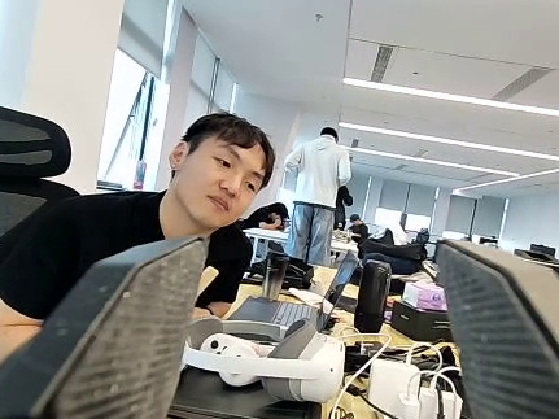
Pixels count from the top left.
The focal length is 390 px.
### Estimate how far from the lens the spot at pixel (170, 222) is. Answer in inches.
31.1

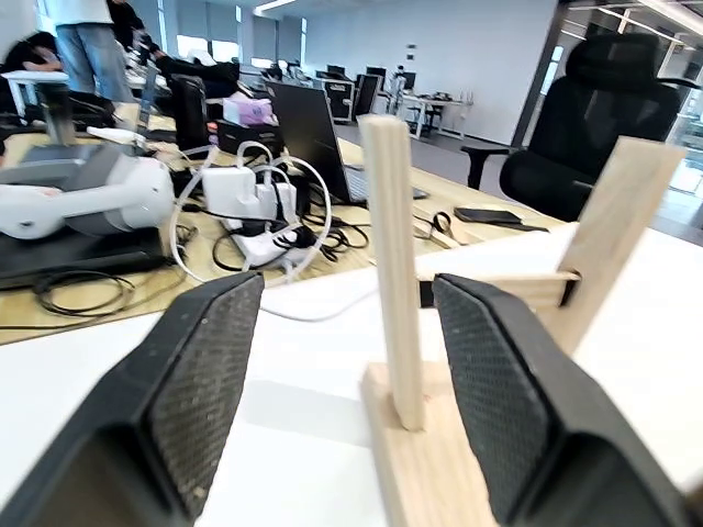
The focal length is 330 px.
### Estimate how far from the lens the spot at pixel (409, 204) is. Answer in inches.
5.9

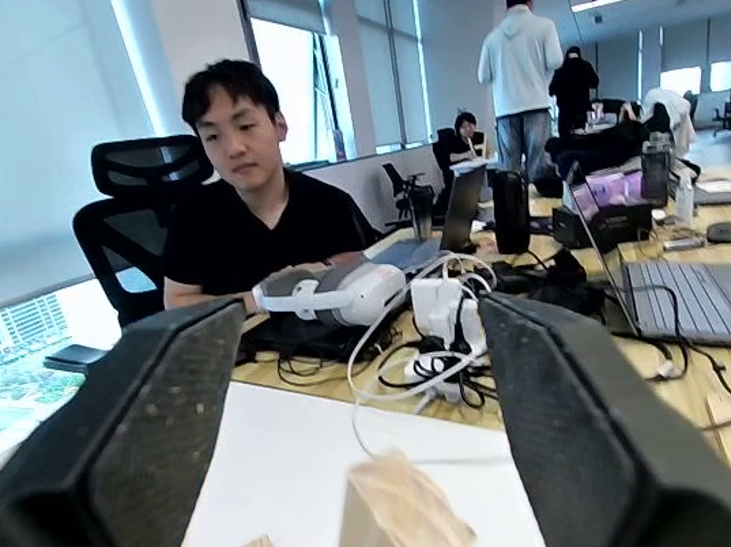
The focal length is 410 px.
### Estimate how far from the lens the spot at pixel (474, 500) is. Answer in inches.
14.6

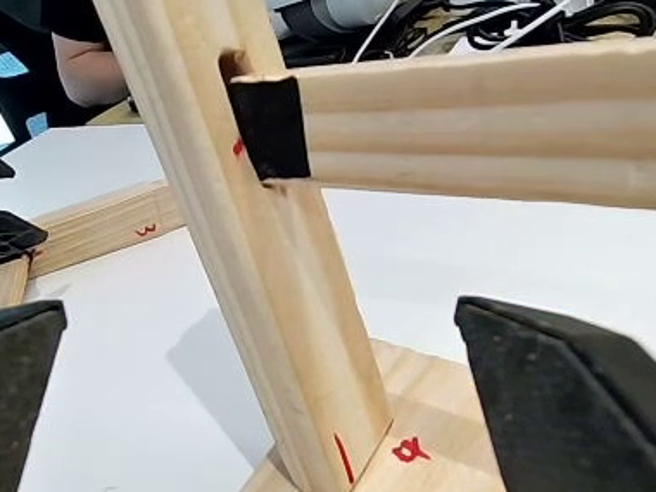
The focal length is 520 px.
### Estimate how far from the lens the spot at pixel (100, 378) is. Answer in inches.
9.7

